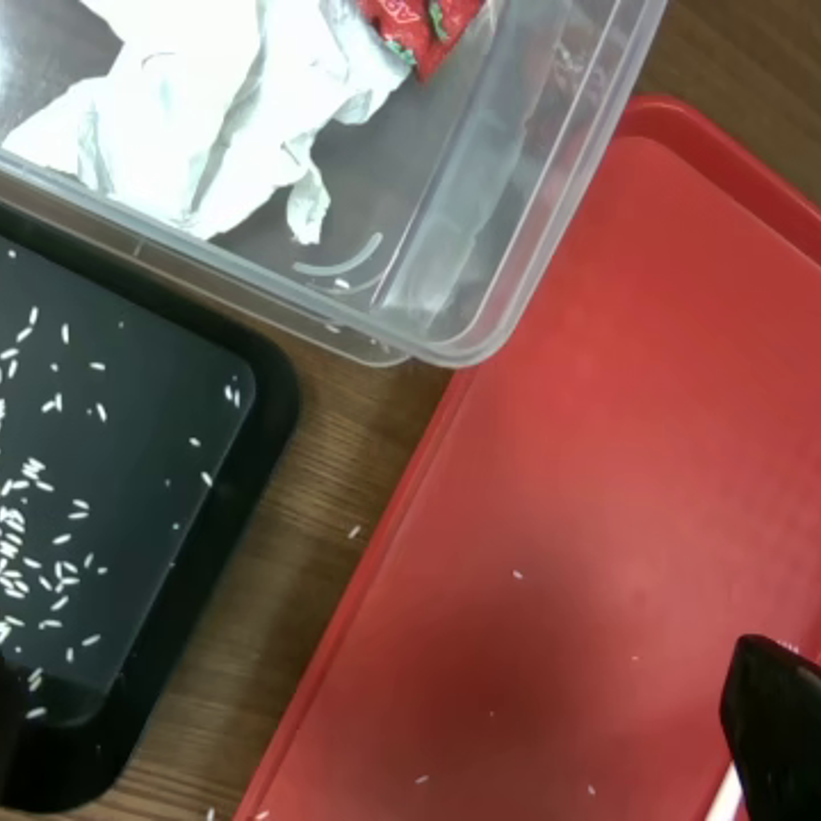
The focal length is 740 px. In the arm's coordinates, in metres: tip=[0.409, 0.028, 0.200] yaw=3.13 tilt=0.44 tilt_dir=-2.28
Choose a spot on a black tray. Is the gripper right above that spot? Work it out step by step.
Black tray: pixel (199, 384)
Going straight down, the gripper lands at: (214, 434)
Error right in the picture ≈ -0.006 m
Error up in the picture ≈ 0.020 m
Picture right, in the arm's axes = (cos(yaw), sin(yaw)) = (cos(3.13), sin(3.13)) = (-1.000, 0.012)
Picture up, in the arm's axes = (-sin(yaw), cos(yaw)) = (-0.012, -1.000)
Move = error right × picture right + error up × picture up = -0.006 × (-1.000, 0.012) + 0.020 × (-0.012, -1.000) = (0.006, -0.020) m
New position = tip + move = (0.409, 0.028) + (0.006, -0.020) = (0.415, 0.008) m
Length of the move = √(0.006² + (-0.020)²) = 0.021 m
Lined up (within 0.02 m)? 0.021 ≥ 0.02, so no
